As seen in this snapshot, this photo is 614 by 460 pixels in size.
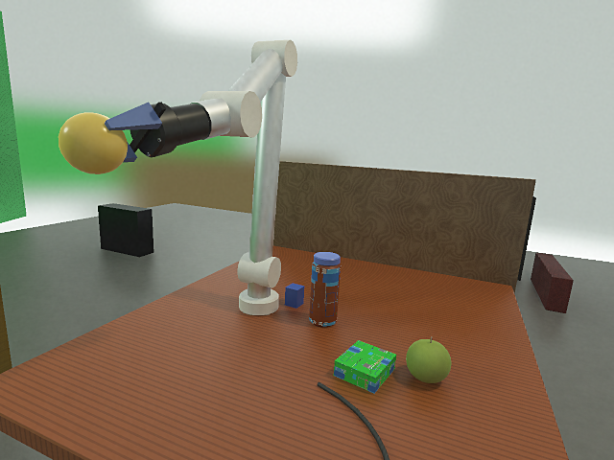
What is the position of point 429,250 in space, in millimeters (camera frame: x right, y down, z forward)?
(384, 65, 1163)

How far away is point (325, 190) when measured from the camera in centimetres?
126.0

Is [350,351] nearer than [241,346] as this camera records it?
Yes

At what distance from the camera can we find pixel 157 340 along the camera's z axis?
0.698m

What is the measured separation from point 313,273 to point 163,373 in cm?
32.9

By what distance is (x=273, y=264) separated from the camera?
81.3 centimetres

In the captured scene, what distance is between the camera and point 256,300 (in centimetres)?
81.4

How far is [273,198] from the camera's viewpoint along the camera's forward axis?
0.799m

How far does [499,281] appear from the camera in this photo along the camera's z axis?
109.9 centimetres

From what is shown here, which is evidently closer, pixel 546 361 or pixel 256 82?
pixel 256 82

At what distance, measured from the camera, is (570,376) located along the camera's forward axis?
197.4 cm

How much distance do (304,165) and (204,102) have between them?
76.1 centimetres

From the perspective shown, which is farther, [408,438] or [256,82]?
[256,82]

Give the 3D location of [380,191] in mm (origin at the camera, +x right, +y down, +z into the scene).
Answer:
(235, -124, 1188)

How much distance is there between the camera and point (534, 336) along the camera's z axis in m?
2.384

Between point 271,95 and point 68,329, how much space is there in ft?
7.001

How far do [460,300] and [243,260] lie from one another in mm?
571
